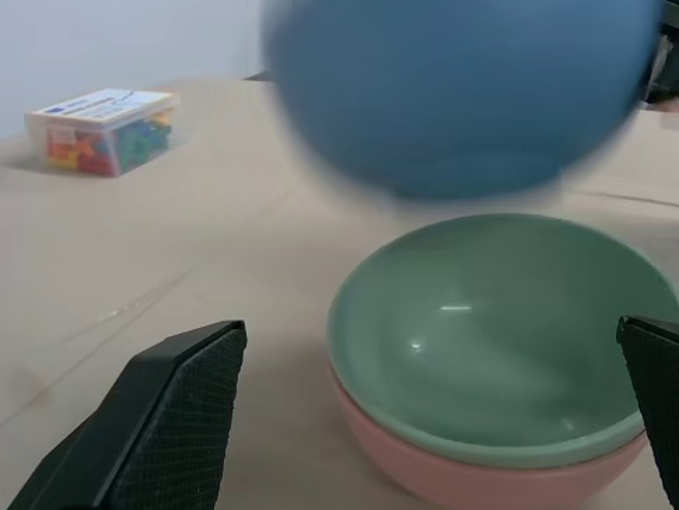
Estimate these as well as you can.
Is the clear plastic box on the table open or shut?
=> The clear plastic box is shut.
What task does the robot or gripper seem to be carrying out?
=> Stacking bowls
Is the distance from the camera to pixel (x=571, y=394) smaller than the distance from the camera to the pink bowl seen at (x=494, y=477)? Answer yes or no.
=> no
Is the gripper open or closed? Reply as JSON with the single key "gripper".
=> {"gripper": "open"}
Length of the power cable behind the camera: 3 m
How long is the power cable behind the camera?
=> The power cable behind the camera is 3 m long.
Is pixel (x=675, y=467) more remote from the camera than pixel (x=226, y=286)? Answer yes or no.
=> no
